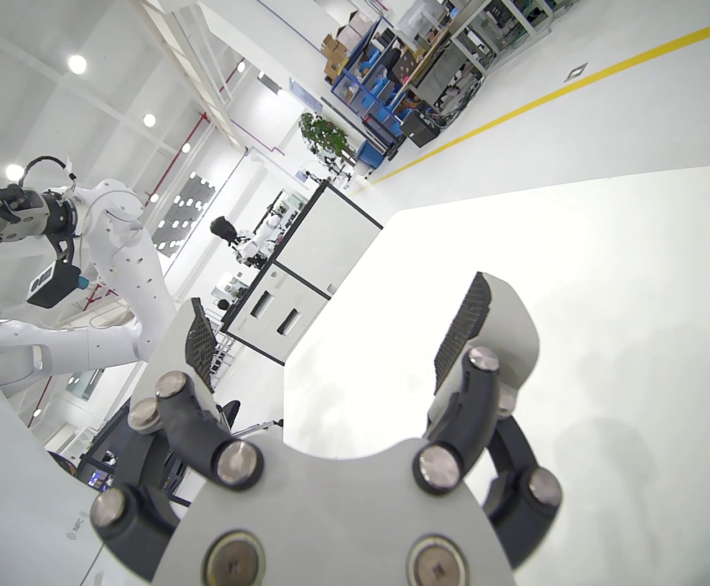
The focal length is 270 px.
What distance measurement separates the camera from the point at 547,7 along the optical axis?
7.590 feet

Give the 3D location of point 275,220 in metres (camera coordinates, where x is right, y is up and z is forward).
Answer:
(-0.544, 0.451, 2.029)

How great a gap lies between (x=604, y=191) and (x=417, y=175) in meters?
3.30

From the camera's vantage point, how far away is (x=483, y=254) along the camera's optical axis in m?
0.37

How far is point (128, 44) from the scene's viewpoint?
9.608 feet

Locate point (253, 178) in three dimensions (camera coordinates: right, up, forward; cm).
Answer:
(-183.2, 197.6, 522.2)

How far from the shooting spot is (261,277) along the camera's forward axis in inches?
40.00

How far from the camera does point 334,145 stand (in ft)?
13.46

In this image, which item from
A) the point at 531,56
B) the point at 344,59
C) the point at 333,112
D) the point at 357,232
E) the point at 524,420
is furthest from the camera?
the point at 333,112

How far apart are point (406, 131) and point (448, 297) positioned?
3552 mm

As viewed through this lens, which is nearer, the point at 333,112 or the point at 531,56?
the point at 531,56

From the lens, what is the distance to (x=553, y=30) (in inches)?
89.80

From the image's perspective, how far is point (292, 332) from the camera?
3.620 feet

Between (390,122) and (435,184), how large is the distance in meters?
1.45

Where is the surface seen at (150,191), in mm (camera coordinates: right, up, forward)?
(-3823, 1699, 5049)

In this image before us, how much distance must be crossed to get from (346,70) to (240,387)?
15.113 ft

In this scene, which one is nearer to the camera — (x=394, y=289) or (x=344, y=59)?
(x=394, y=289)

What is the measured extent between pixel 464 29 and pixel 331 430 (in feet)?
14.09

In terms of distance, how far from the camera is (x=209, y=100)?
4.29m

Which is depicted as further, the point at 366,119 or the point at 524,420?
the point at 366,119

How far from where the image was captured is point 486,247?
374 mm

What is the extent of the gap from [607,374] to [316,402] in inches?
17.83

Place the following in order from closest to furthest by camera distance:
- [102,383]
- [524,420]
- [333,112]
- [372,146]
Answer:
[524,420] < [333,112] < [372,146] < [102,383]
